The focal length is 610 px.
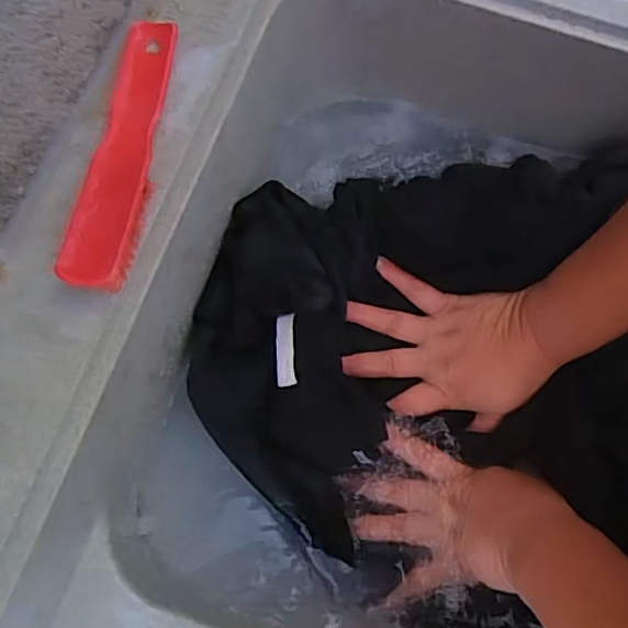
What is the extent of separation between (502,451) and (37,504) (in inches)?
13.25

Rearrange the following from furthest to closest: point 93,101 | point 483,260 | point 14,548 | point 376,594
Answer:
point 483,260 → point 376,594 → point 93,101 → point 14,548

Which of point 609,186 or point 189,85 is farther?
point 609,186

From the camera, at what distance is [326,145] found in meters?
0.533

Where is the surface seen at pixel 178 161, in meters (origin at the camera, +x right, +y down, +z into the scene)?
(-0.083, -0.093, 0.375)

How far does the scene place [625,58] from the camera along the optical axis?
42.7 cm

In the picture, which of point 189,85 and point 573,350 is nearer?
point 189,85

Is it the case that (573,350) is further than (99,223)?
Yes

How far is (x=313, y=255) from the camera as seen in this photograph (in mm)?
459

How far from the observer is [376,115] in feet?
1.774

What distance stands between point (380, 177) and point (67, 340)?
297mm

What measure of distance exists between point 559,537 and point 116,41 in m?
0.415

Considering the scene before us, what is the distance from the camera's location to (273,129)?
530 millimetres

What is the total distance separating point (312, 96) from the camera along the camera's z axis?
53.7cm

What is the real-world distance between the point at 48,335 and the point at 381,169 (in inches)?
12.08

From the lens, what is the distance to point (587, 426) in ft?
1.598

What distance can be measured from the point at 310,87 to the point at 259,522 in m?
0.356

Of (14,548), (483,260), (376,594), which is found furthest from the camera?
(483,260)

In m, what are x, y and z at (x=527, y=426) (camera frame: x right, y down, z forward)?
(0.171, 0.090, 0.493)

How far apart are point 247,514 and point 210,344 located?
0.412 feet

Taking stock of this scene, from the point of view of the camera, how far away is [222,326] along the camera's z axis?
1.498 feet

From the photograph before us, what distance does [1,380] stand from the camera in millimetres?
328

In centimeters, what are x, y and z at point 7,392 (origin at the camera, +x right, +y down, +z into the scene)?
(-16.3, 4.2, 32.6)
